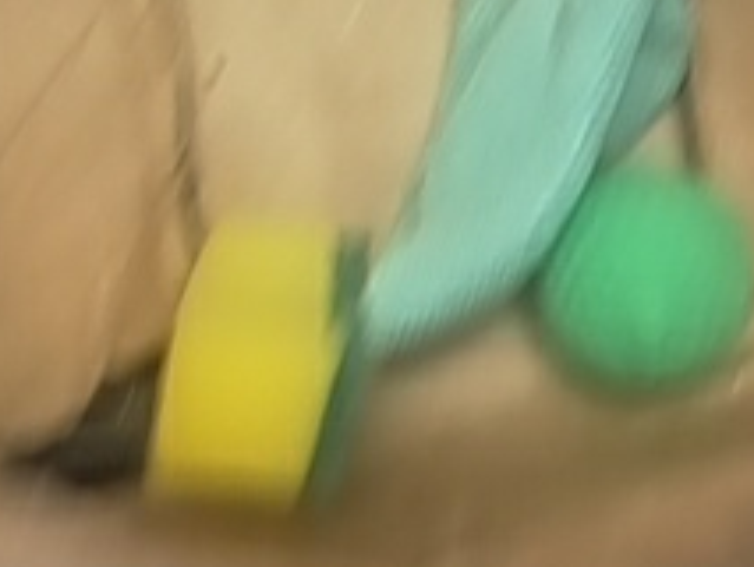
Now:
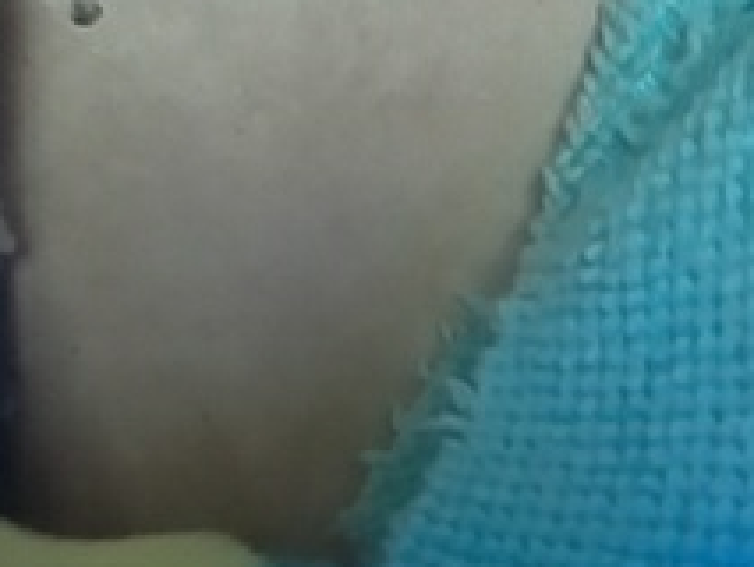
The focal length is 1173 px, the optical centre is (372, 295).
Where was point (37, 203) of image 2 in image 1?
[205, 151]
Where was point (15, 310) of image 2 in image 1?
[200, 200]
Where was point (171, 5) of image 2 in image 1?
[257, 56]
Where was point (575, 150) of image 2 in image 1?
[442, 92]
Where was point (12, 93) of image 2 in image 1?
[190, 103]
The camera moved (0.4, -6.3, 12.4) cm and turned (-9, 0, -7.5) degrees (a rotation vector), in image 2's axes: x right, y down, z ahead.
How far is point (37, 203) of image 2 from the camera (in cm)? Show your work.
Same point in image 1: (205, 151)
Lens distortion: small
With the camera's turn undone = (205, 151) rotated by (9, 0, 7.5) degrees = (233, -62)
Parallax in y = -62 − 203 = -265 px
Pixels from centre = -62 − 295 = -357 px
Depth = (focal length × move down − pixels from centre × move ahead) / parallax = (1173 × (-6.3) − (-357) × 12.4) / (-265) = (-7389.9 − (-4426.8)) / (-265) = -2963.1 / (-265) = 11.2 cm
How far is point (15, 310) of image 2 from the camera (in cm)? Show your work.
Same point in image 1: (200, 200)
Lens distortion: small
With the camera's turn undone = (200, 200) rotated by (9, 0, 7.5) degrees = (222, -11)
Parallax in y = -11 − 310 = -321 px
Pixels from centre = -11 − 295 = -306 px
Depth = (focal length × move down − pixels from centre × move ahead) / parallax = (1173 × (-6.3) − (-306) × 12.4) / (-321) = (-7389.9 − (-3794.4)) / (-321) = -3595.5 / (-321) = 11.2 cm
